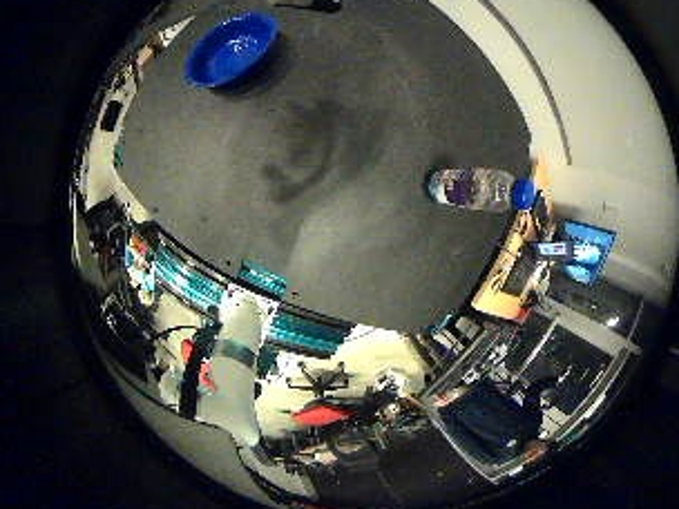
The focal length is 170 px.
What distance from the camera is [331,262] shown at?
0.327m

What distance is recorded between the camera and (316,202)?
0.933 ft

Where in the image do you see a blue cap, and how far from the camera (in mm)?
(521,193), 115 mm

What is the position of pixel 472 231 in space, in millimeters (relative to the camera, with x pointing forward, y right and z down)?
(364, 348, -45)

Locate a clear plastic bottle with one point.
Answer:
[474, 188]

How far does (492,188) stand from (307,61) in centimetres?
38.8

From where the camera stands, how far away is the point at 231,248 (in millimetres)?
295

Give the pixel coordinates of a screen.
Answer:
(577, 248)

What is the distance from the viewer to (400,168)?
0.281 m

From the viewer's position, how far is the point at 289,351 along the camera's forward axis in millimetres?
532

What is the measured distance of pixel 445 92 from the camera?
0.224m

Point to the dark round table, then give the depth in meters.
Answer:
[340,233], 0.310 meters

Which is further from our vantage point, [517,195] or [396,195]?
[396,195]

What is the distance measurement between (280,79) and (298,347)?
68.2cm

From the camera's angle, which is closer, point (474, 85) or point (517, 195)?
point (517, 195)

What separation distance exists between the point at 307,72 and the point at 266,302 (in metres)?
0.509

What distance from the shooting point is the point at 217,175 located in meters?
0.246

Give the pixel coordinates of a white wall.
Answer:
(608,99)

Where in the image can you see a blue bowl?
(231,50)

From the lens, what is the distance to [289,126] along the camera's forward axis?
0.233 m

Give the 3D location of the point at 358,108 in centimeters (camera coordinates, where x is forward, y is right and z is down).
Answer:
(23.2, 2.5, -25.9)

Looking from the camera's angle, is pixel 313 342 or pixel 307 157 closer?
pixel 307 157

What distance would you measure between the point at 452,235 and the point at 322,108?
1.303ft
